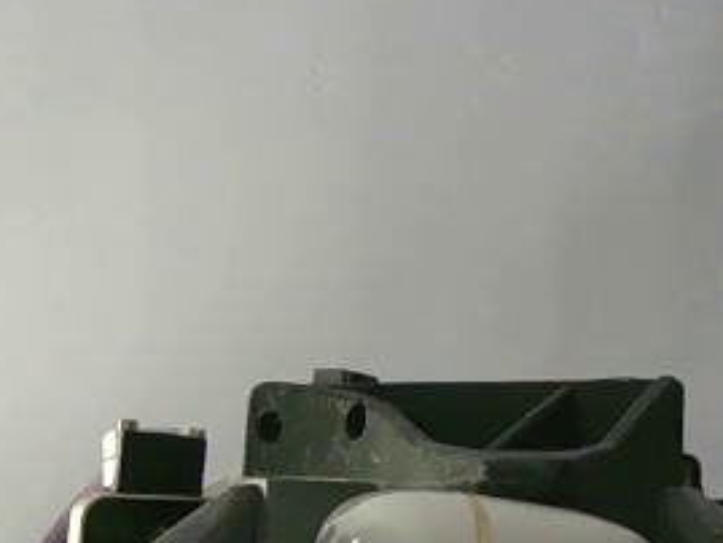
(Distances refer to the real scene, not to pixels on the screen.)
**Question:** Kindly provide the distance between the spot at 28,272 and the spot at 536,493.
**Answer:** 0.65 m

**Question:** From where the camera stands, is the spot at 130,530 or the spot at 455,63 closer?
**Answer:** the spot at 130,530

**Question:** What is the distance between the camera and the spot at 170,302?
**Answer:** 0.74 m

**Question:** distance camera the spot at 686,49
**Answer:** 0.66 m

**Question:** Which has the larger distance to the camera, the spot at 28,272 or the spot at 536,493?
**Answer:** the spot at 28,272

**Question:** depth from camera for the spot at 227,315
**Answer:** 0.74 m

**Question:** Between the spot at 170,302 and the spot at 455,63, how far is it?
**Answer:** 0.25 m

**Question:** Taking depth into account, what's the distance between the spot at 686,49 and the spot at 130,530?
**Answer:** 0.52 m

